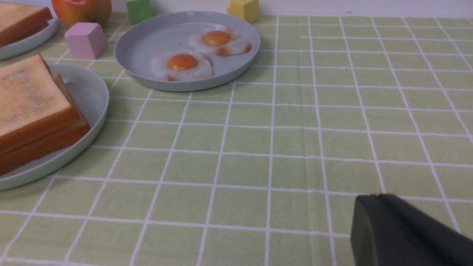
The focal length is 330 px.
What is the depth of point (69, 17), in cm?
46.9
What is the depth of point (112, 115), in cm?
36.3
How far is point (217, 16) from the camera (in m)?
0.501
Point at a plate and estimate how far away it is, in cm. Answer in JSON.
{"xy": [160, 34], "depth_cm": 49.0}
